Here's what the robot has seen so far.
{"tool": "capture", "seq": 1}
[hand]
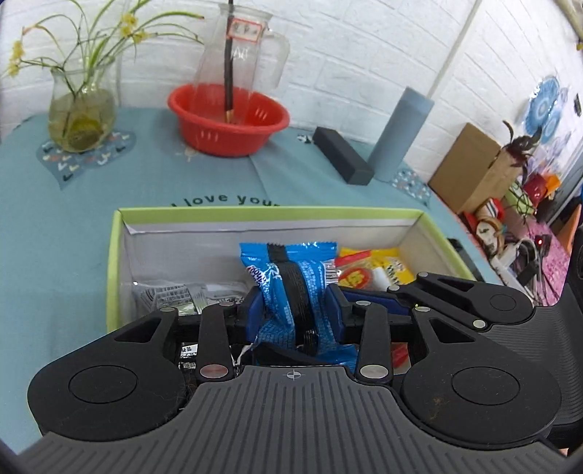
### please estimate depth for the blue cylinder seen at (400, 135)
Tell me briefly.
The blue cylinder seen at (400, 135) sits about 44 cm away.

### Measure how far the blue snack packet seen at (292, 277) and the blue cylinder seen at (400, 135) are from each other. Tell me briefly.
It comes to 40 cm.

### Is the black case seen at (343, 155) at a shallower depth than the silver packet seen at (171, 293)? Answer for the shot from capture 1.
No.

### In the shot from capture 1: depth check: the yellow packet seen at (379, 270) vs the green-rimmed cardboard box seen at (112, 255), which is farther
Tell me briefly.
the yellow packet

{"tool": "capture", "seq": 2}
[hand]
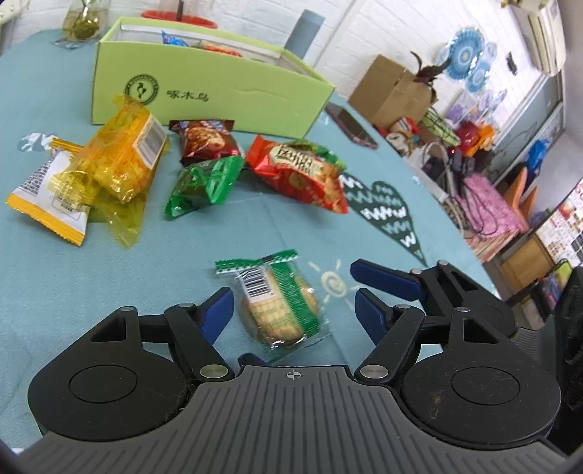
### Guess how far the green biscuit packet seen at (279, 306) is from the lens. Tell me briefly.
The green biscuit packet seen at (279, 306) sits about 15 cm away.

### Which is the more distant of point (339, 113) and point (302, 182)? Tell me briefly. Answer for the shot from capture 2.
My answer is point (339, 113).

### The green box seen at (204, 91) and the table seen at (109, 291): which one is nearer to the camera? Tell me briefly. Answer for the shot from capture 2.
The nearer one is the table.

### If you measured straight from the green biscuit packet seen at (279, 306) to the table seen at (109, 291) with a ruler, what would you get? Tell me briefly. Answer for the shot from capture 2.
~10 cm

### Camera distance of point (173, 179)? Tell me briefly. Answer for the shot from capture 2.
21 cm.

